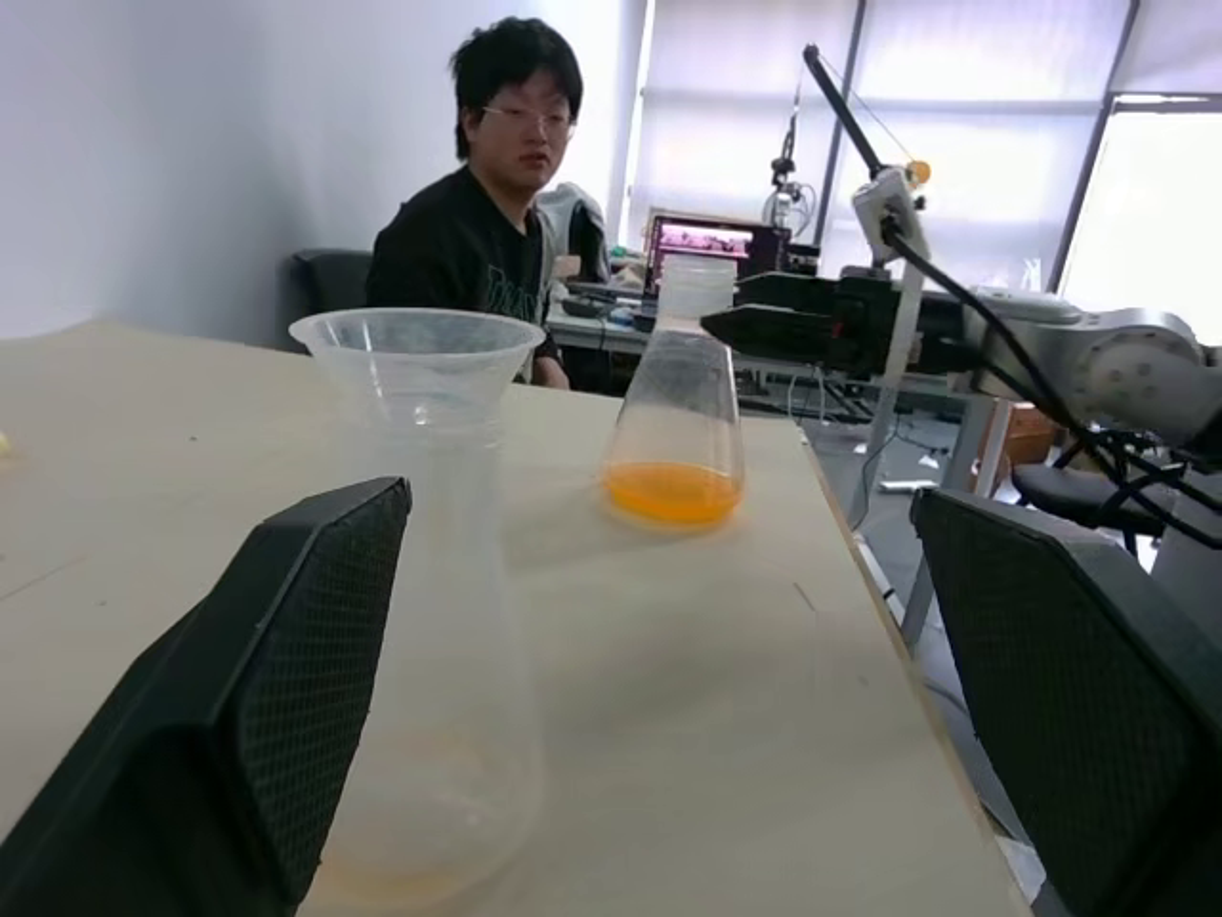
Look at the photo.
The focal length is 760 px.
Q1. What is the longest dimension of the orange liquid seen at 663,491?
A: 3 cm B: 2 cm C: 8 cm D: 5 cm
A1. C

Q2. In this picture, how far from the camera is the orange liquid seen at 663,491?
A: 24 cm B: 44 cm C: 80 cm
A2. B

